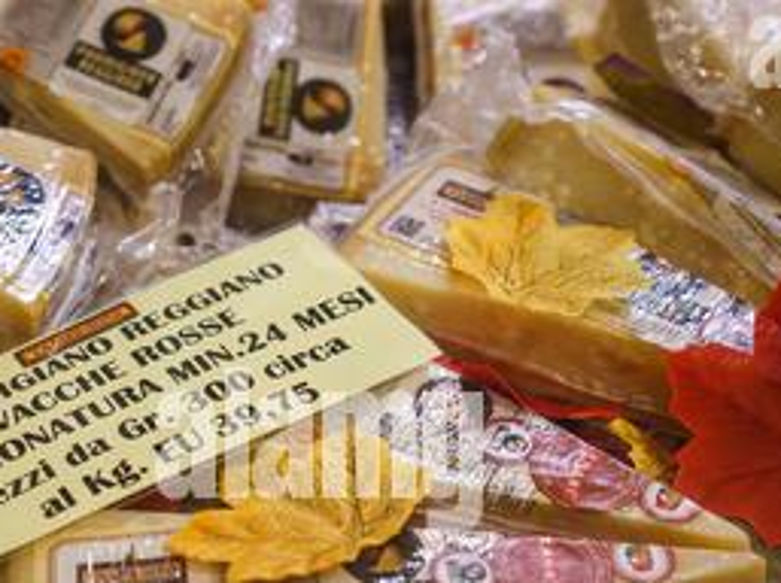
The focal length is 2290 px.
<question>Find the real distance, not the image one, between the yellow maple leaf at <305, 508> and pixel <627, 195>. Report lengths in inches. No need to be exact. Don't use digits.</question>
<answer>Six inches</answer>
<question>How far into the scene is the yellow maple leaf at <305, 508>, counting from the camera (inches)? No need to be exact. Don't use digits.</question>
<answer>Twenty-four inches</answer>
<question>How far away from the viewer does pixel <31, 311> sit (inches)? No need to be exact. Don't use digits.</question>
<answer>Twenty-six inches</answer>
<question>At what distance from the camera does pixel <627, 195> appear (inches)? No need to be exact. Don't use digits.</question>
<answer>Twenty-seven inches</answer>
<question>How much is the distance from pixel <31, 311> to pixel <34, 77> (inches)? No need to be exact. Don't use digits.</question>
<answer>Four inches</answer>
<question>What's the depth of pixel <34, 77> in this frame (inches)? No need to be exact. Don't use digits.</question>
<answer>Twenty-eight inches</answer>
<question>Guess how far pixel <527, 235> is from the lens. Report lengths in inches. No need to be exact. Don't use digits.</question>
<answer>Twenty-seven inches</answer>
